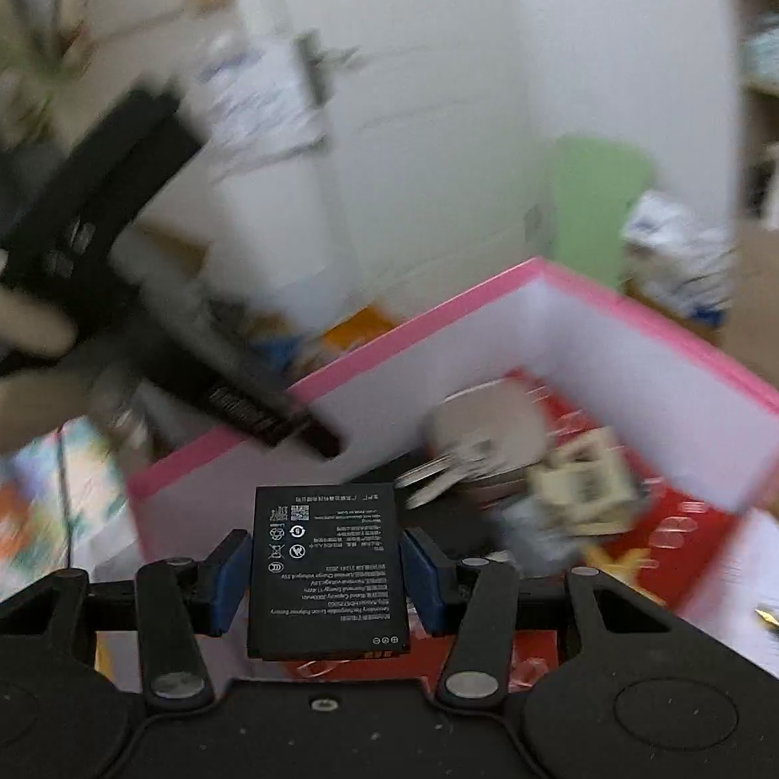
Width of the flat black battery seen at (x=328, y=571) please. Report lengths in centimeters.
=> 3.8 centimetres
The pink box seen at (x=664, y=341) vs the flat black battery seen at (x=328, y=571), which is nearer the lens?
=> The flat black battery
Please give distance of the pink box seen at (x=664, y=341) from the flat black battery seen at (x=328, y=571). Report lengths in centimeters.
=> 23.8 centimetres
